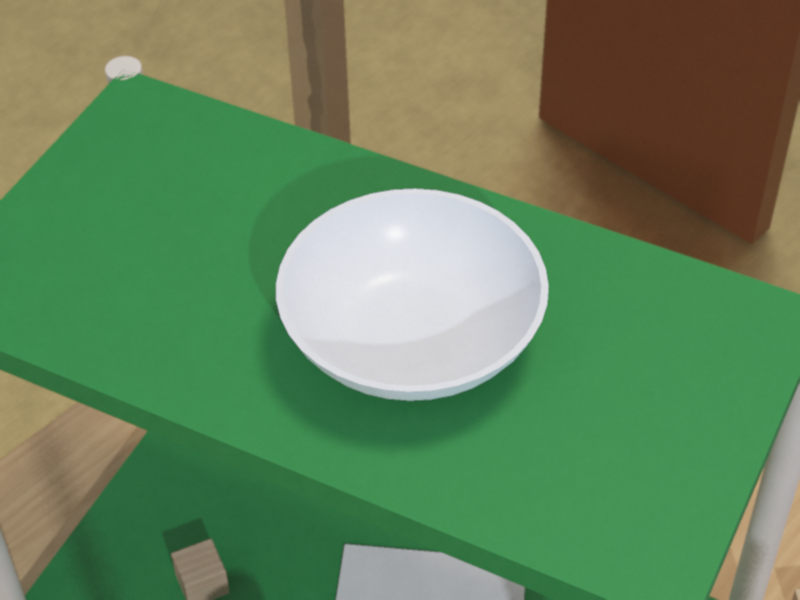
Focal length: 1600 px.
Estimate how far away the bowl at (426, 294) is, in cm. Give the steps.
True size ≈ 11.7 cm
Endpoints: (277, 294), (547, 294)
Apparent size = 547 − 277 = 270 px
Depth = focal length × true size / apparent size = 1600 × 11.7 / 270 = 69.3 cm
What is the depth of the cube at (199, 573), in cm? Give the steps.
True size ≈ 2.7 cm
Endpoints: (178, 581), (222, 565)
Apparent size = √((222 − 178)² + (581 − 565)²) = 47 px
Depth = focal length × true size / apparent size = 1600 × 2.7 / 47 = 91.9 cm
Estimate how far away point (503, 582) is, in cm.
94.6
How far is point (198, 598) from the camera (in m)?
0.936
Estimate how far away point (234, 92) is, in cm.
241.3
